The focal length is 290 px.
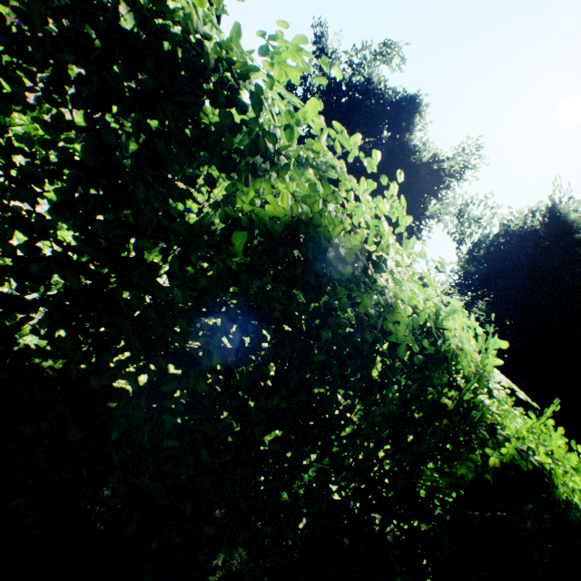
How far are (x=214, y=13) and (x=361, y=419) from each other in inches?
71.5

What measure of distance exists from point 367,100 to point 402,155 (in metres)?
7.72

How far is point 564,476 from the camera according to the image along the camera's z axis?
2.55 meters

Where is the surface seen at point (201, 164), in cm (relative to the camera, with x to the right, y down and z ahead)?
(-57, -80, 184)

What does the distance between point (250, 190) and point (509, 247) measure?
82.5ft

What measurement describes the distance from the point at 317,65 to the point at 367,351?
43428mm

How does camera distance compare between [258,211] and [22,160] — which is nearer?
[258,211]

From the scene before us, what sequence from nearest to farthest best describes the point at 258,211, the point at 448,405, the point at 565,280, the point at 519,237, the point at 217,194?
1. the point at 258,211
2. the point at 217,194
3. the point at 448,405
4. the point at 565,280
5. the point at 519,237

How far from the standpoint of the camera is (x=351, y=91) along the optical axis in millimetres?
33656

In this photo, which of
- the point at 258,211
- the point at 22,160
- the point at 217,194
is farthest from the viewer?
the point at 22,160

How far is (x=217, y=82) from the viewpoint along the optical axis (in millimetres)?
897

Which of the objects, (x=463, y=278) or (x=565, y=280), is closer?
(x=565, y=280)

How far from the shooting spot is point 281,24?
106cm

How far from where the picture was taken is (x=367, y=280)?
4.33 feet

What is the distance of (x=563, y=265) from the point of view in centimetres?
1897

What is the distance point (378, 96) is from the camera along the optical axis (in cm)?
3080

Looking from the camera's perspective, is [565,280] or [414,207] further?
[414,207]

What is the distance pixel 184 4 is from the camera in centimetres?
113

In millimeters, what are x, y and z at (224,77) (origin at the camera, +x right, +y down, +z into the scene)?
(-207, -670, 914)

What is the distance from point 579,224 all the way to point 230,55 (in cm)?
2337

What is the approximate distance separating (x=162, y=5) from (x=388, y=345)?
1611 mm

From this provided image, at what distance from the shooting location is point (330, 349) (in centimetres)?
121

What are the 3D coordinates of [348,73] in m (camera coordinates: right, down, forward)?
(6.82, -25.60, 34.34)
